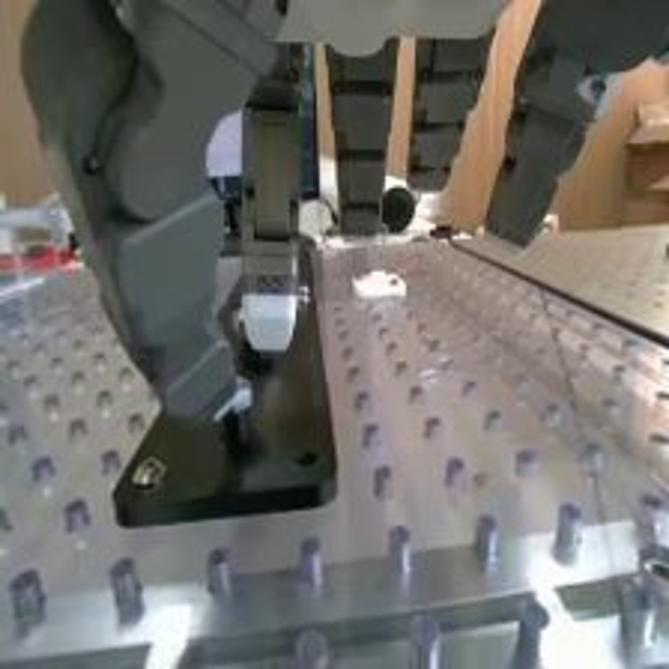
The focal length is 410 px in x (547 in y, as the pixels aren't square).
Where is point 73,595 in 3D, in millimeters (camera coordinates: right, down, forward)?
(-68, 51, 104)

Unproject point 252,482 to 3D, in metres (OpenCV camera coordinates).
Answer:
(-0.026, 0.034, 0.125)

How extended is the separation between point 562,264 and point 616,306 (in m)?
0.129

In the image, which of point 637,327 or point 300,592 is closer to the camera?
point 300,592

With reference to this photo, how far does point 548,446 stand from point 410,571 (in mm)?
71

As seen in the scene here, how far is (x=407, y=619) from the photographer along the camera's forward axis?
0.307 ft

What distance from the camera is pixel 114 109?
0.205ft

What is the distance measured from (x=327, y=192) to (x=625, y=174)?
272.6cm

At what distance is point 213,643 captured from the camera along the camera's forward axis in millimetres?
91

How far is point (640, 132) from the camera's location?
8.936ft

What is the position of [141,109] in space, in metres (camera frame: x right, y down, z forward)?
(-0.030, -0.025, 0.061)

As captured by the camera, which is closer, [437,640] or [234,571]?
[437,640]

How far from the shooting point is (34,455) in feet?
0.521

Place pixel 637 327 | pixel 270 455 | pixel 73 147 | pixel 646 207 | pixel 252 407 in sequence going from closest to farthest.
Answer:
pixel 73 147
pixel 270 455
pixel 252 407
pixel 637 327
pixel 646 207

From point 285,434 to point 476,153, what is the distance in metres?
2.872

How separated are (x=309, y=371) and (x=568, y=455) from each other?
0.354 ft

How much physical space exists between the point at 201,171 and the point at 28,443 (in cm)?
15.1

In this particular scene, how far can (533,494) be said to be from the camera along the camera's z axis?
125 millimetres

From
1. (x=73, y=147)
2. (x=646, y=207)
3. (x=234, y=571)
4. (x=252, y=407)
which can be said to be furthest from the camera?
(x=646, y=207)

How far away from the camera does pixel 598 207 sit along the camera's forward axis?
290.3cm

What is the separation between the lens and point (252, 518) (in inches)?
4.82

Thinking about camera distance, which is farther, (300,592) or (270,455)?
(270,455)

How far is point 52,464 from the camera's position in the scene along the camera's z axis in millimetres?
152
